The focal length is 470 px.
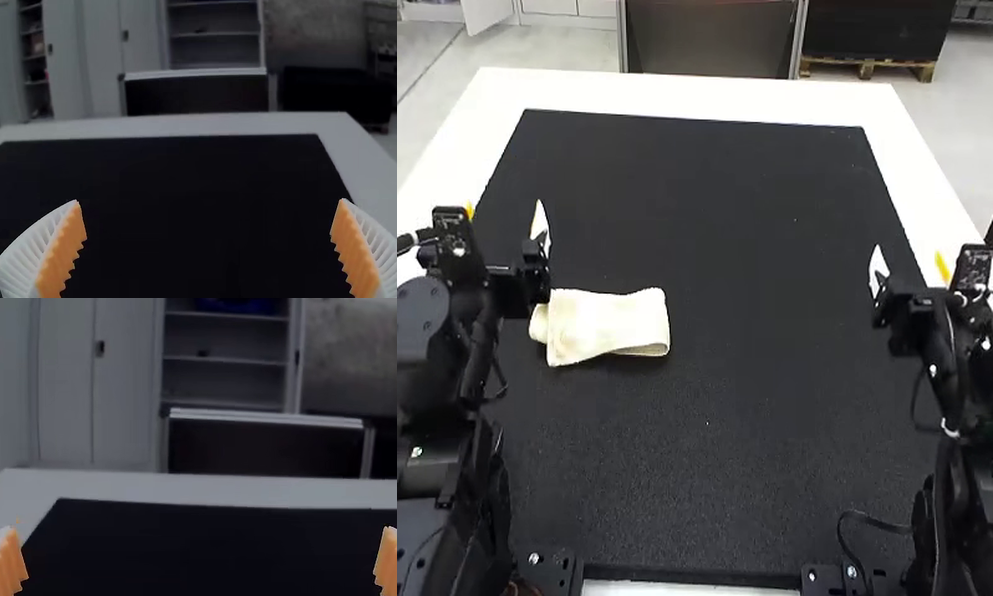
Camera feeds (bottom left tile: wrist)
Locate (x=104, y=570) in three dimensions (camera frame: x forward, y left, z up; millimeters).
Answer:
(622, 130, -170)

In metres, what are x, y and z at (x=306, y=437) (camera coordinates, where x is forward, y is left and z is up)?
(1.691, -0.397, 0.039)

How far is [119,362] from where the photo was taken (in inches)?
136.96

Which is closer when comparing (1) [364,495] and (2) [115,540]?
(2) [115,540]

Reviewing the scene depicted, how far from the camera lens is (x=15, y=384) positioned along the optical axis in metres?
3.35

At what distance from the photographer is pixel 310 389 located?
405.3cm

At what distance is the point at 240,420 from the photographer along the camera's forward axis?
168.5cm

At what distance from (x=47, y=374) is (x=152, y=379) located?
2.797 feet

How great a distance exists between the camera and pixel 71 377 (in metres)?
3.52

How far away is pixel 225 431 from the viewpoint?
1693 millimetres

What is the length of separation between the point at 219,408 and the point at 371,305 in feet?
5.68

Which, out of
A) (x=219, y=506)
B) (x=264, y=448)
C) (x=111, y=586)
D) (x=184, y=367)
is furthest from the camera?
(x=184, y=367)

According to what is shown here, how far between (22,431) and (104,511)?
2.93 meters

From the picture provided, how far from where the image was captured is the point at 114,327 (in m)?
3.43

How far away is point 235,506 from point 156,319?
271.8cm

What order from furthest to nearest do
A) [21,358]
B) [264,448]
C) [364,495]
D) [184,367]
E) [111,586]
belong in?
[184,367] → [21,358] → [264,448] → [364,495] → [111,586]

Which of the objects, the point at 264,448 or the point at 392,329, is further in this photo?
the point at 392,329

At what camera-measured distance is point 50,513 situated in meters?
0.82

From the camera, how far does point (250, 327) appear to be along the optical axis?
3755 mm

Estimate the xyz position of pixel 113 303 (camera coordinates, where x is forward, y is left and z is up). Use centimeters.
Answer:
(338.7, 64.5, 109.7)

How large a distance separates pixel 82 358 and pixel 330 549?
3092 millimetres

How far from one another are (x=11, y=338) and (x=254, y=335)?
1956 millimetres

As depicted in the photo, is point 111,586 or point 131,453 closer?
point 111,586
